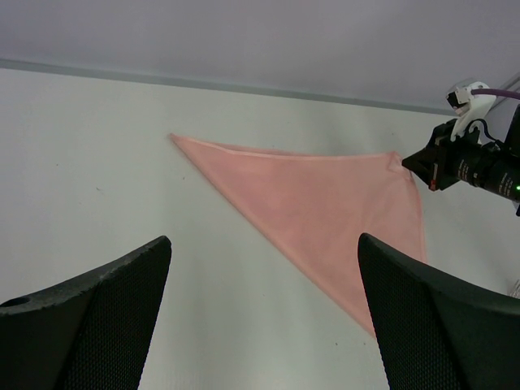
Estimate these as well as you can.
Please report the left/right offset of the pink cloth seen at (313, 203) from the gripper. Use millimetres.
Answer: Right by 92 mm.
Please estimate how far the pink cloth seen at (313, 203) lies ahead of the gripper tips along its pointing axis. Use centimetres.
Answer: Approx. 28.4 cm.
